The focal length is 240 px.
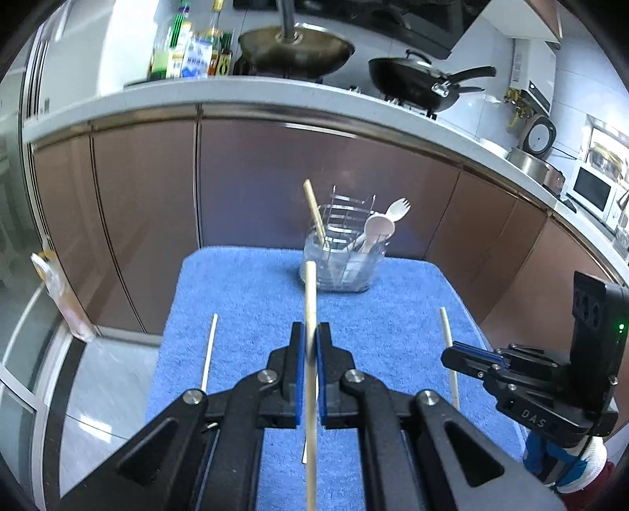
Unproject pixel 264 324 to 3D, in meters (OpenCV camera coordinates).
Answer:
(-0.072, 0.092, 0.359)

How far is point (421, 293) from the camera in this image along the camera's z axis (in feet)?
1.578

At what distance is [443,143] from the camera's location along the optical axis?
40.1cm

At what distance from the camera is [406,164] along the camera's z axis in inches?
17.19

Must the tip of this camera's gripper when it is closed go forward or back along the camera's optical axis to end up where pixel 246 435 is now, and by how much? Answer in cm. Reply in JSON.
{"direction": "back", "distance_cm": 8.2}

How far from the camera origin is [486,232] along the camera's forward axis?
58.9cm

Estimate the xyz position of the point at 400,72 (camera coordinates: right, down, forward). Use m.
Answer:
(0.252, -0.545, 0.485)

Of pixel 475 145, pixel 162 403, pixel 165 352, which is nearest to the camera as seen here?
pixel 162 403

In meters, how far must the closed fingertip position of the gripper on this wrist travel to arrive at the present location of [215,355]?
0.233

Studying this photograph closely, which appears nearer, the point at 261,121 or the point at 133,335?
the point at 261,121

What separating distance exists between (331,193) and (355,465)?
0.454 m

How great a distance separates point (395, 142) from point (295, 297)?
0.349m

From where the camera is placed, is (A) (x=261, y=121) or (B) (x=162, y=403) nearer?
(B) (x=162, y=403)

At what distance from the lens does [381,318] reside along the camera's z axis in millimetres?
409

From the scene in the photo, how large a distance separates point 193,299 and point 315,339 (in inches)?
12.67

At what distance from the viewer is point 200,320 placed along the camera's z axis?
1.113ft

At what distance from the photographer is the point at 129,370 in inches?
23.91

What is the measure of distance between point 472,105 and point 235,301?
52.57 inches

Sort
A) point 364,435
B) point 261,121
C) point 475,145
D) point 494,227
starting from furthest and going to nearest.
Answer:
point 494,227, point 475,145, point 261,121, point 364,435

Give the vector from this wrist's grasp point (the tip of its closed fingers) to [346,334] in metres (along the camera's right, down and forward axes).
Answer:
(0.056, 0.076, 0.239)

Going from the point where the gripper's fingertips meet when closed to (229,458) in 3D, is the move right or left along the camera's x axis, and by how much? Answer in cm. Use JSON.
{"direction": "left", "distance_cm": 1.9}

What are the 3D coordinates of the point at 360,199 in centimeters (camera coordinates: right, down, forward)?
(10.2, -13.4, 47.9)

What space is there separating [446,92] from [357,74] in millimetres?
433

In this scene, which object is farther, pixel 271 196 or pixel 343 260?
pixel 271 196

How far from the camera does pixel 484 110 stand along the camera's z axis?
32.02 inches

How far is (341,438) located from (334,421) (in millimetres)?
238

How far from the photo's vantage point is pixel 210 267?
1.432 ft
